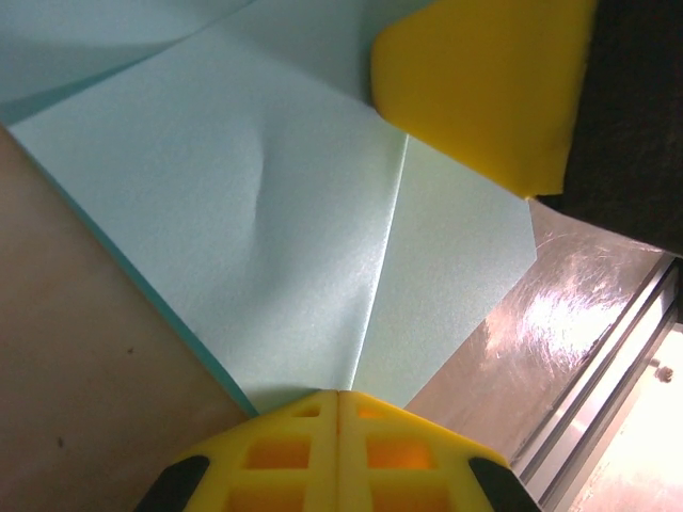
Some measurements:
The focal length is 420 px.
1. what is distance between pixel [485, 264] and pixel [222, 136]
Use cm.
8.3 centimeters.
2. Is it the case that pixel [541, 411] lies farther from the camera than pixel [120, 129]? True or false?
True.
3. pixel [85, 95] further than 12 centimeters from cam
True or false?
False.
4. Pixel [485, 264] — depth, in cm?
12.0 centimeters.
5. Quick one: depth of pixel [421, 92], in cm?
7.1 centimeters.
6. What's the distance to pixel [343, 302] from the camera position, in cm?
9.0 centimeters.
7. depth from camera for pixel [222, 136]
Use cm.
6.8 centimeters.
